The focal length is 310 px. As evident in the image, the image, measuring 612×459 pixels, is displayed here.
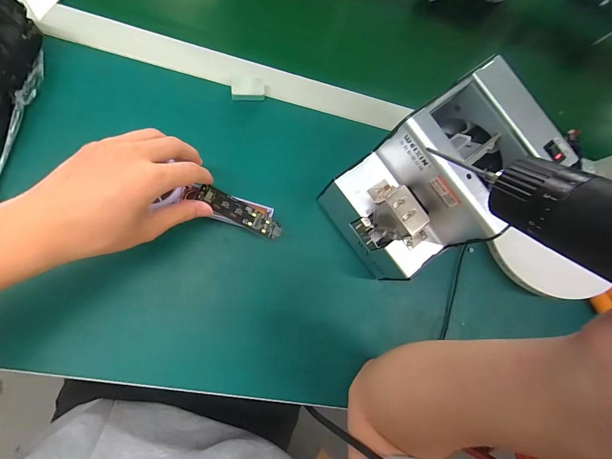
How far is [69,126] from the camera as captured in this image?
34.8cm

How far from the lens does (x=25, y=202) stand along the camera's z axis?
0.217 m

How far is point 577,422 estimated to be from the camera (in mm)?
120

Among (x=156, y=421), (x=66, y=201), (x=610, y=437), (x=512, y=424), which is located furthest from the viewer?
(x=156, y=421)

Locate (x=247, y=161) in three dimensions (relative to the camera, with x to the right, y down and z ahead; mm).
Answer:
(-73, -85, 388)

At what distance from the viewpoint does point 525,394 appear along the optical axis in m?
0.143

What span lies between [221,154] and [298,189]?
10.5cm

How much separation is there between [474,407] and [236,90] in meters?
0.380

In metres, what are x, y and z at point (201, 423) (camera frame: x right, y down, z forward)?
(-0.124, 0.231, 0.371)

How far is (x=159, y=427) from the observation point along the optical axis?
1.132 ft

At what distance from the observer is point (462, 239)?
0.971ft

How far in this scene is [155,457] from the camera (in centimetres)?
31.4

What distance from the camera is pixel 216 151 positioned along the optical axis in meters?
0.387

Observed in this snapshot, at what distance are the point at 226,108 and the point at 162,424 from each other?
0.373 meters

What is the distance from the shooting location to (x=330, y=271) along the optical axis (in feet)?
1.266

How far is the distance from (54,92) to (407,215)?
404 mm

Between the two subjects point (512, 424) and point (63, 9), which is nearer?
point (512, 424)

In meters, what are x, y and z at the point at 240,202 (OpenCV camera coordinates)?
(-0.068, -0.028, 0.328)

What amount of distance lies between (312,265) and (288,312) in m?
0.063

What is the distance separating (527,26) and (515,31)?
0.079ft

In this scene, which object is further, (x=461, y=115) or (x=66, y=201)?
(x=461, y=115)

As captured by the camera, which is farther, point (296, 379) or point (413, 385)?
point (296, 379)

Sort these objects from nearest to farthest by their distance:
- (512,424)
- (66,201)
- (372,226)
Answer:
(512,424) < (66,201) < (372,226)
